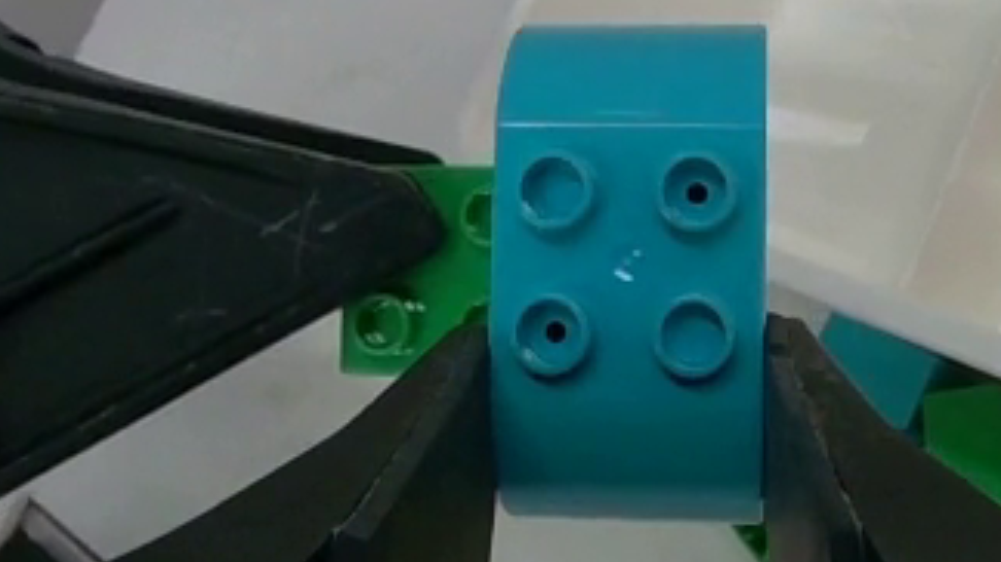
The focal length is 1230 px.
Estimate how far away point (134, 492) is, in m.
0.47
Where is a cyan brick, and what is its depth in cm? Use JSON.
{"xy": [625, 214], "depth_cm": 13.7}
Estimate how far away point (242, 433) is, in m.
0.45
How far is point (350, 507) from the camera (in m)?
0.09
